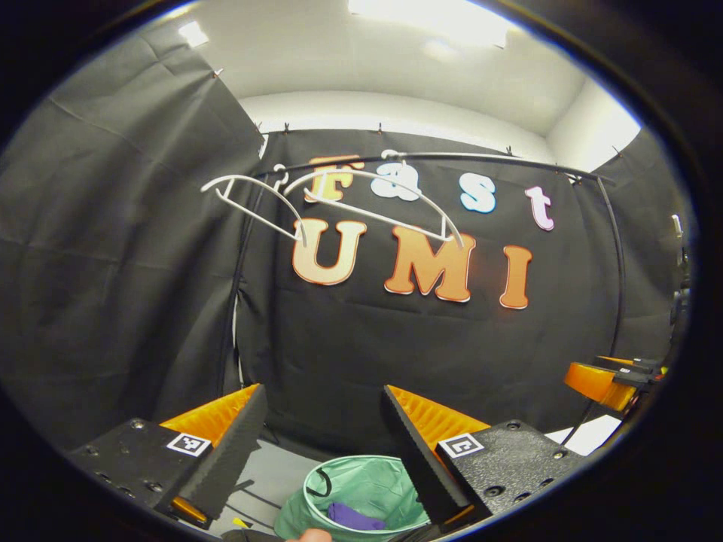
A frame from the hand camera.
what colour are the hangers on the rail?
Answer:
white
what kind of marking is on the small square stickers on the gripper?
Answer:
a black and white tag pattern
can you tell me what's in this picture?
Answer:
a fisheye view past two gripper fingers shows white hangers on a dark rail, a green fabric bin below, and colourful letters on a black cloth backdrop.
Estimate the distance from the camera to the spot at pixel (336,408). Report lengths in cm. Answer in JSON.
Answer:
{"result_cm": 84.0}
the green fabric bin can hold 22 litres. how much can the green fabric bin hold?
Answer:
the green fabric bin can hold 22 litres.
